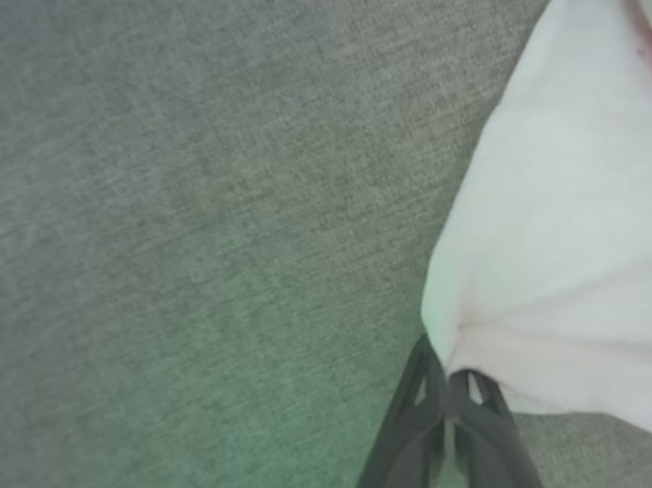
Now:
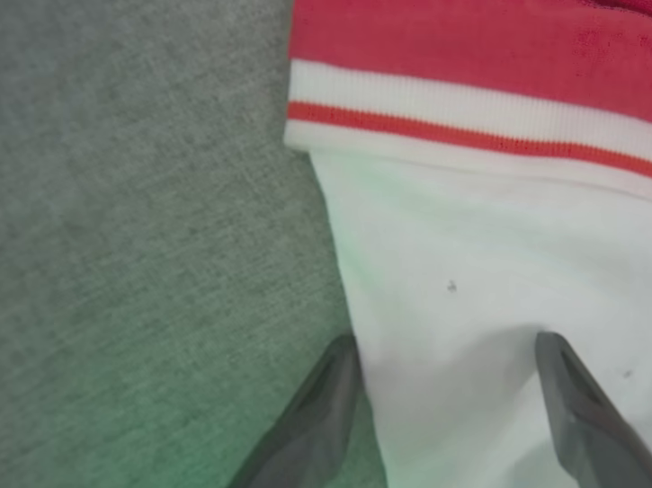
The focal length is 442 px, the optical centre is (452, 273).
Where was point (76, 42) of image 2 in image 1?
out of view
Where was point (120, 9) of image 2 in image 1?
out of view
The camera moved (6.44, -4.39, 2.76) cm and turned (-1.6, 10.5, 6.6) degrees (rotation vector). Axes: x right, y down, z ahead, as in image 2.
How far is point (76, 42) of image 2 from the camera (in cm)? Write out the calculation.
In image 1: out of view, so can't triangulate
Depth by eye ~ 8.6 cm
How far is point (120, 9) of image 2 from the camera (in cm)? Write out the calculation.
In image 1: out of view, so can't triangulate
Depth by eye ~ 8.8 cm
